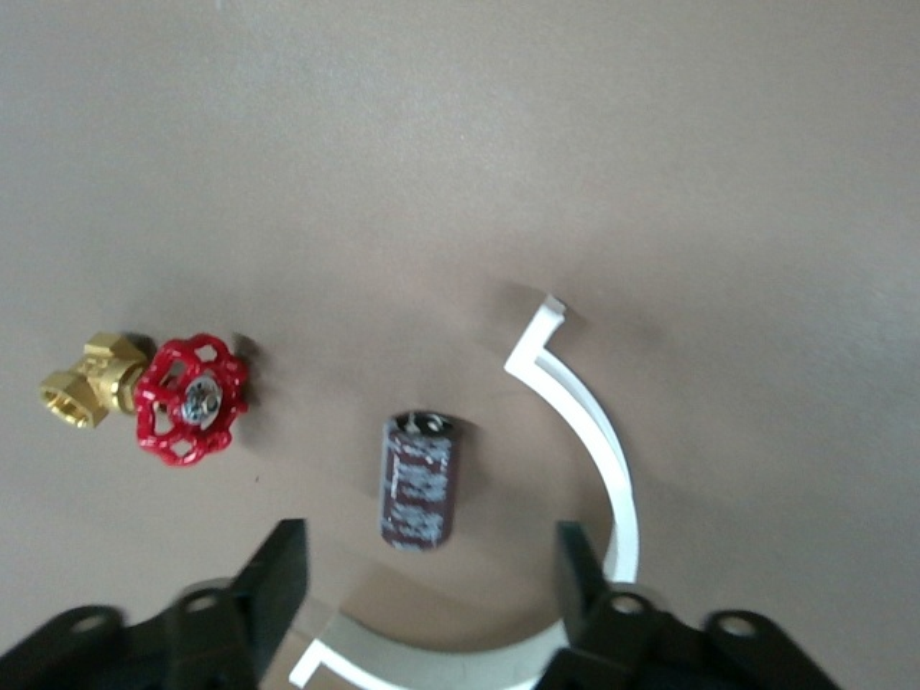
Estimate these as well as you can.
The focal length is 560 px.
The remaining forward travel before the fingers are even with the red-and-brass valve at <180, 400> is 1.5 inches.
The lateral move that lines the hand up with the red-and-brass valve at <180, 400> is 3.6 inches to the left.
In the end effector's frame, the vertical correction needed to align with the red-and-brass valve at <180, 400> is 1.6 inches up.
